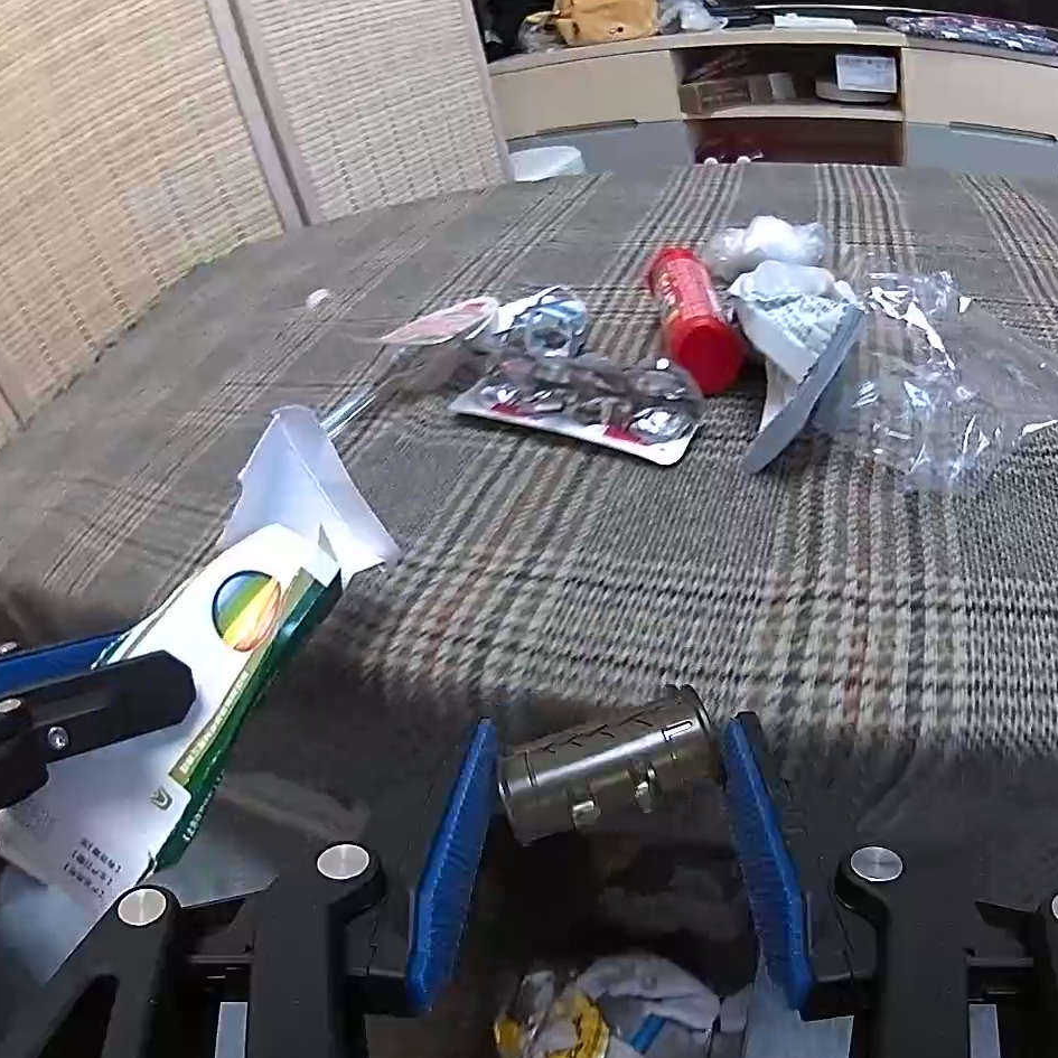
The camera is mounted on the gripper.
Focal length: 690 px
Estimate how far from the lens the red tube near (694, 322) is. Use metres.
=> 0.252 metres
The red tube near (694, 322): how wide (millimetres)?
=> 27 millimetres
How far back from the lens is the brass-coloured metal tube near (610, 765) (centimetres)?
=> 11.9 centimetres
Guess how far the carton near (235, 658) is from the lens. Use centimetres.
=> 14.7 centimetres
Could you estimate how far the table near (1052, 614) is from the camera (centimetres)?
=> 17.0 centimetres
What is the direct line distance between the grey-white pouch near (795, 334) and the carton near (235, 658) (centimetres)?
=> 19.2 centimetres
